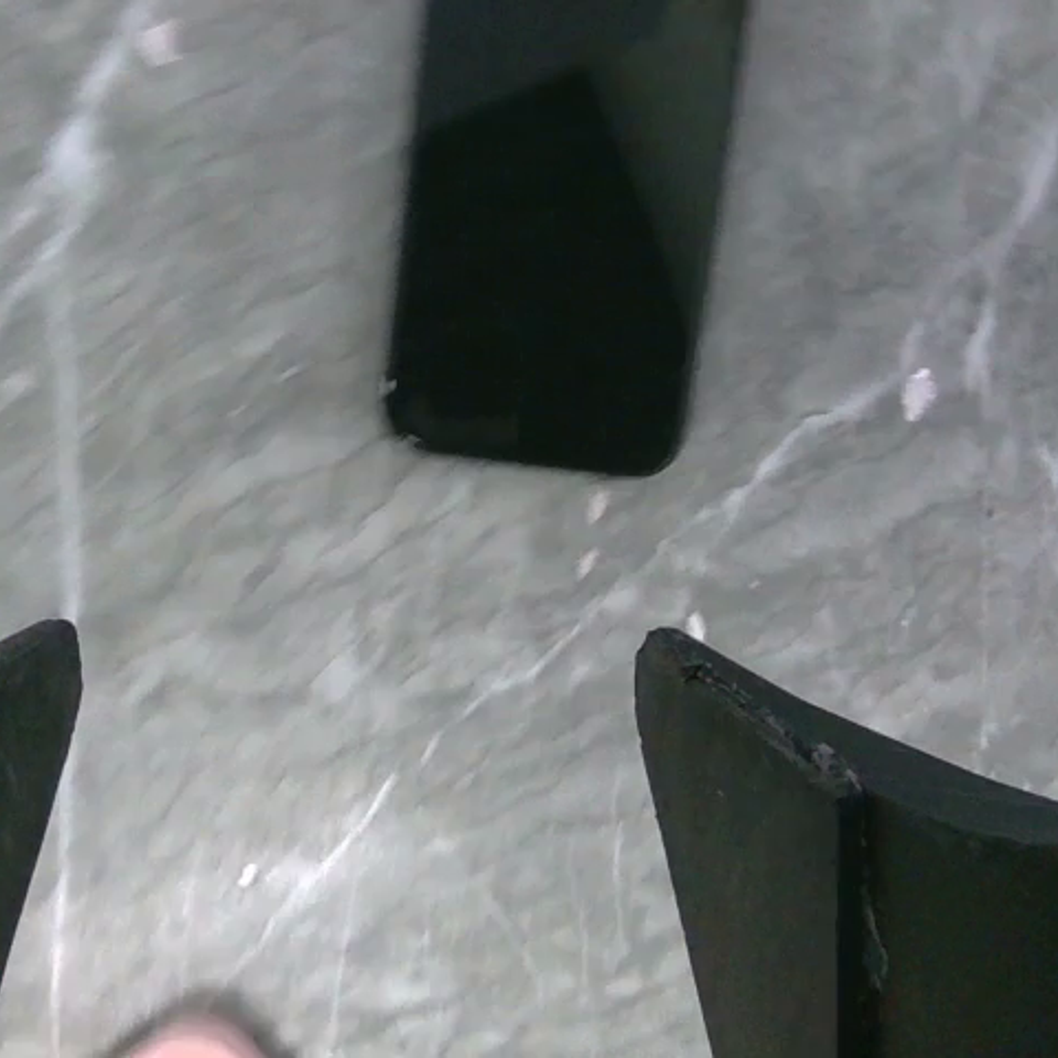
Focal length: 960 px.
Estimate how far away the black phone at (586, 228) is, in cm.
22.0
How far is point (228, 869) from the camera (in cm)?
24.7
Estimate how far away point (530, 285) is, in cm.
22.1
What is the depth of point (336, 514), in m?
0.23
